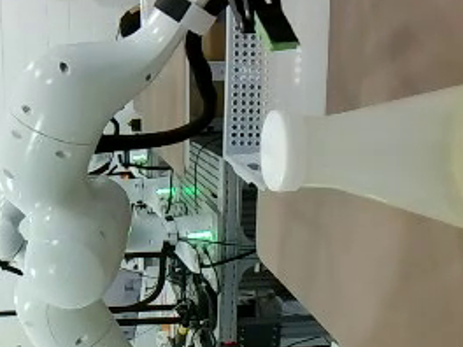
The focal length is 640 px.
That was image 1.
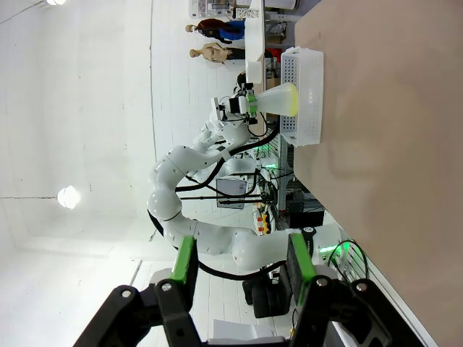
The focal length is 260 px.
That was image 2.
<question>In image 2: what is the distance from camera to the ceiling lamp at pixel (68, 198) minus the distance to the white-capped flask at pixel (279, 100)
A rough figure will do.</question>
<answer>3.19 m</answer>
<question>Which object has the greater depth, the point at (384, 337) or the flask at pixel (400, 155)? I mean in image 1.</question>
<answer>The point at (384, 337)</answer>
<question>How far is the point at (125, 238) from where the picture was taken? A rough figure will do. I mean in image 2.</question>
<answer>3.72 m</answer>
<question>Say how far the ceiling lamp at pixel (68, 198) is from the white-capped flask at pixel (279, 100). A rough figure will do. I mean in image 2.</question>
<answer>4.46 m</answer>
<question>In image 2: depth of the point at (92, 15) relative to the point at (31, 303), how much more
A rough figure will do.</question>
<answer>1.00 m</answer>
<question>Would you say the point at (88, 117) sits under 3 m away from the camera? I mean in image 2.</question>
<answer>No</answer>
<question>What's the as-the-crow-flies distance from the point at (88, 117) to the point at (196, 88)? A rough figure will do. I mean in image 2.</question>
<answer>1.84 m</answer>
